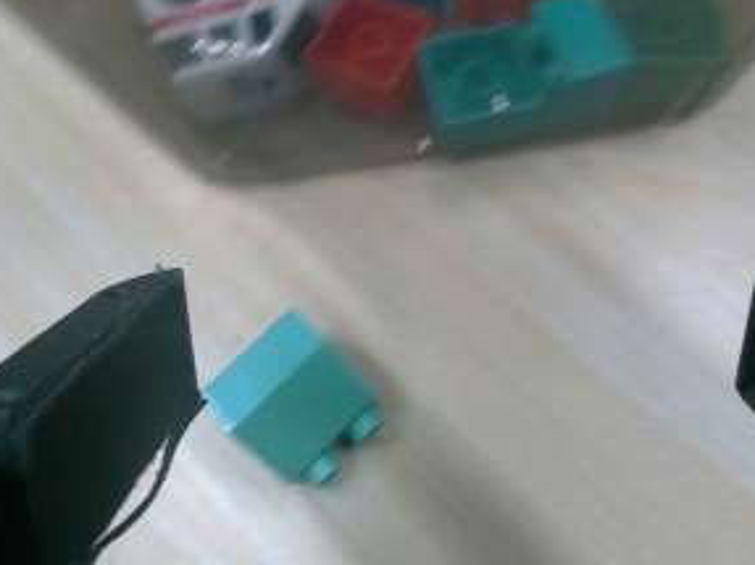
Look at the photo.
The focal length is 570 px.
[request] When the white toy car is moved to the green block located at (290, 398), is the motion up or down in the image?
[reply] Down.
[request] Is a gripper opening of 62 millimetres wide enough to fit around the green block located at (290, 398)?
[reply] Yes.
